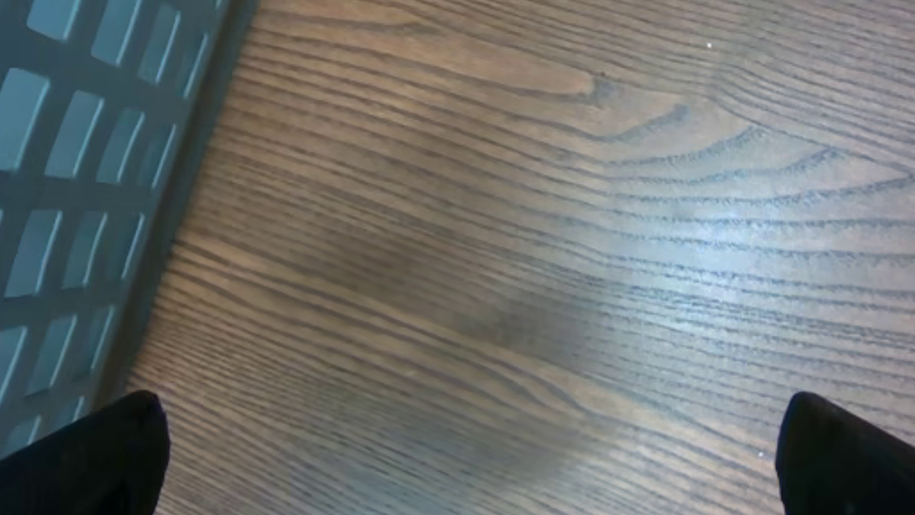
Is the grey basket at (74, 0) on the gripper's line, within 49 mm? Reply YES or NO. NO
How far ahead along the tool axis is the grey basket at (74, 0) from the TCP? 0.091 m
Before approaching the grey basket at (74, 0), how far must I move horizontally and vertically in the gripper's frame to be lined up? left 0.102 m, up 0.057 m
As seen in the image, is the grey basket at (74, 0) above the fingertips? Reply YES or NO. YES
